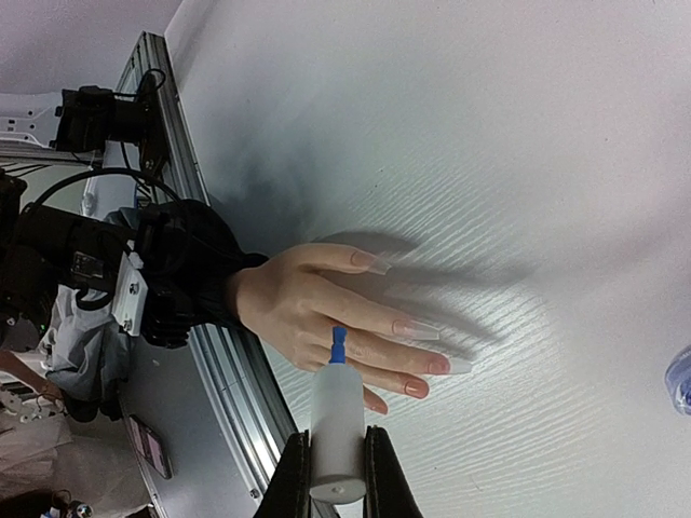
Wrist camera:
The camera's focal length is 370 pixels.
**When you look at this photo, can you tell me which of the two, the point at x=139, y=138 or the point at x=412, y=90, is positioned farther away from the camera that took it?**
point at x=139, y=138

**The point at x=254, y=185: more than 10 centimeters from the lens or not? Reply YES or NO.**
YES

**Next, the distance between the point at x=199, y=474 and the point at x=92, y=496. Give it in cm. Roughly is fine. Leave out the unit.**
56

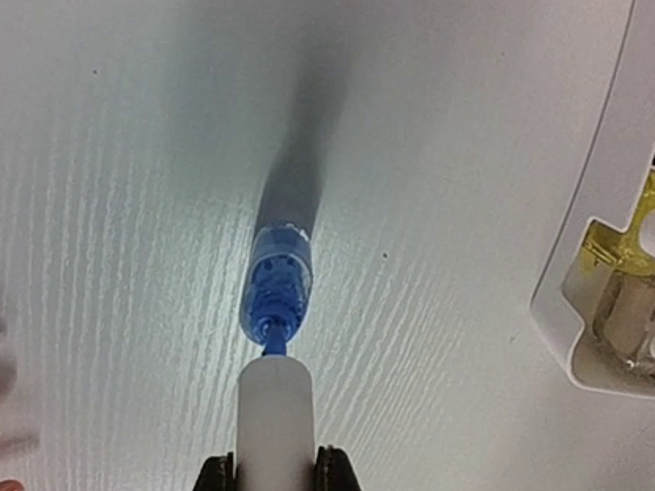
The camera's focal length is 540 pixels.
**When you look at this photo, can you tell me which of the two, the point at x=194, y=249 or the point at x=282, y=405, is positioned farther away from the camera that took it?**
point at x=194, y=249

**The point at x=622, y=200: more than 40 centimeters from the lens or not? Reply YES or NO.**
NO

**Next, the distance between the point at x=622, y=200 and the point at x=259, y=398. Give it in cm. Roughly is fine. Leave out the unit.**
13

